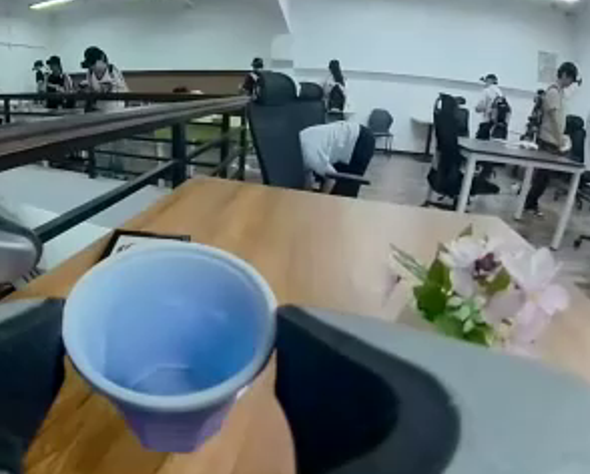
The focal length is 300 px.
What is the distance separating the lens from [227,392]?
8.1 cm

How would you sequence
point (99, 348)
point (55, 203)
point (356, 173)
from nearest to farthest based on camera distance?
point (99, 348)
point (356, 173)
point (55, 203)

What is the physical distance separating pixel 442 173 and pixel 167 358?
308.2 centimetres

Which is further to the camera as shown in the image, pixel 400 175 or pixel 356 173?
pixel 400 175

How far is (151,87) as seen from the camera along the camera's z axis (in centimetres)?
508.7

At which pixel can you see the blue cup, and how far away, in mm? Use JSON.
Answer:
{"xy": [173, 344], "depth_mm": 123}

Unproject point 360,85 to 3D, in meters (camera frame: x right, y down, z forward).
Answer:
(1.334, -2.635, 5.380)

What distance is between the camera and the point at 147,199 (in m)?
2.837

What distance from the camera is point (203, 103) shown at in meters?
1.275

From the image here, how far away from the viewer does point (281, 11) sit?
349.4cm

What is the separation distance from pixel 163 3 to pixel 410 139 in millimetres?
5469

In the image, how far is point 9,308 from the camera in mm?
59

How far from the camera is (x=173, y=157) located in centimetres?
110.8

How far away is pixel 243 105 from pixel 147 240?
173.4cm

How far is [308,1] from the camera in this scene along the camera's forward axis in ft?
15.224

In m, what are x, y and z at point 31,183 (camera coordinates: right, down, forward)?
(-2.998, -0.474, 2.594)

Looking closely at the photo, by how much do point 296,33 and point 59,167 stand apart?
183.83 inches

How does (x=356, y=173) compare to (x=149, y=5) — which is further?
(x=149, y=5)
